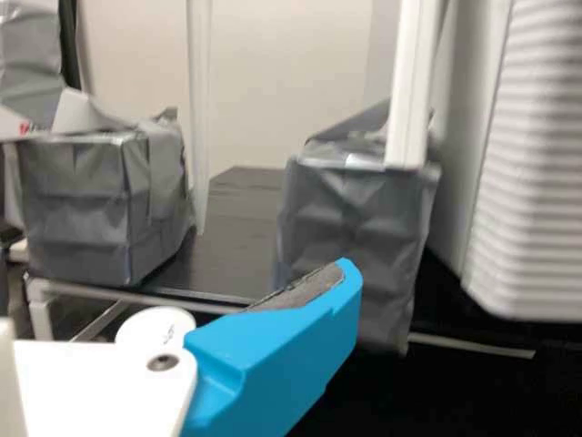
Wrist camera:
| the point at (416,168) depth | 20.4 cm |
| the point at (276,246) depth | 24.6 cm |
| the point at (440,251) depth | 27.2 cm |
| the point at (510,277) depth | 20.0 cm |
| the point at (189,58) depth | 23.4 cm |
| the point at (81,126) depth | 32.1 cm |
